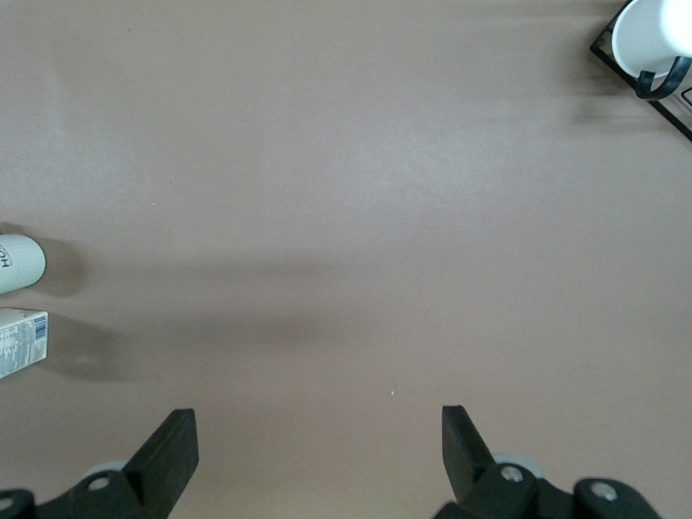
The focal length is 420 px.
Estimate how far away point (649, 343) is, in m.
0.602
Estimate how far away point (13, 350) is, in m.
0.542
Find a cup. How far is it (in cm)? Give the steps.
Position in the image: (23, 258)
Edges: (22, 236), (22, 287)
Size in pixels = 287 - 236 = 51 px
True size ≈ 7.0 cm
Distance from the camera = focal length × true size / size in pixels = 420 × 7.0 / 51 = 57.6 cm
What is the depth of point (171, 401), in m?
0.625
